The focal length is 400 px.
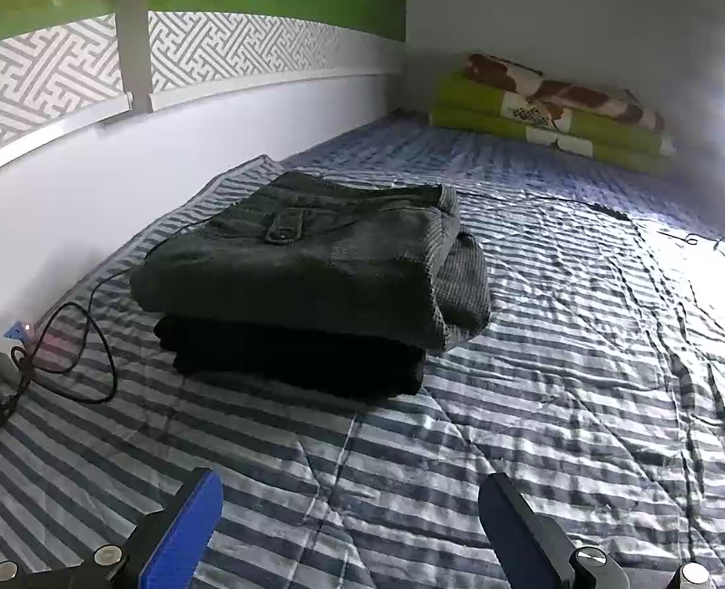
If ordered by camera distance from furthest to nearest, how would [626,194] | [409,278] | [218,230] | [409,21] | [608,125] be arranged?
1. [409,21]
2. [608,125]
3. [626,194]
4. [218,230]
5. [409,278]

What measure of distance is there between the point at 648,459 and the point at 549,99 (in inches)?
56.09

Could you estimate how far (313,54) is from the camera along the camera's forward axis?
92.2 cm

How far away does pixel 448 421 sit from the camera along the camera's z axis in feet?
0.975

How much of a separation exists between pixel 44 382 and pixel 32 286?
0.181 metres

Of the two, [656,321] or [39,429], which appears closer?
[39,429]

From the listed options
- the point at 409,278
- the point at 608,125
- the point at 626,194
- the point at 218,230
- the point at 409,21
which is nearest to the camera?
the point at 409,278

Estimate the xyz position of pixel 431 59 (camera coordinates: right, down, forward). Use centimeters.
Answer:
(34.0, -116.7, 169.1)

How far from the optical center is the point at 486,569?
19.4cm

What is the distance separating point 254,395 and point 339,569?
167mm

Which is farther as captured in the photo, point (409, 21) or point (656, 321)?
point (409, 21)

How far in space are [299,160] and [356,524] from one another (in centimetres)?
96.5

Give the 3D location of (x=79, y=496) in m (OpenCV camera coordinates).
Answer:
(-0.226, 0.149, 0.224)

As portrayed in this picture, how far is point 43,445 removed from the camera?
26.1 cm

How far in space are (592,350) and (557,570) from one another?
36.4 centimetres

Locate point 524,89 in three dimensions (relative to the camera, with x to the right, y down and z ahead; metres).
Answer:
(0.611, -0.809, 1.288)

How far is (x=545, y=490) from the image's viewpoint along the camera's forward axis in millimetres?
239

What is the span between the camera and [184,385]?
12.96 inches

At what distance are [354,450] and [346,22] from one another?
1.258 m

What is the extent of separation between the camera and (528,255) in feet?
1.745

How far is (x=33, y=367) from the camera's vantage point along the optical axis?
1.115 ft

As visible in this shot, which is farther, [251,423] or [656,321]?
[656,321]

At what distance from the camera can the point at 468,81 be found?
1.362 meters
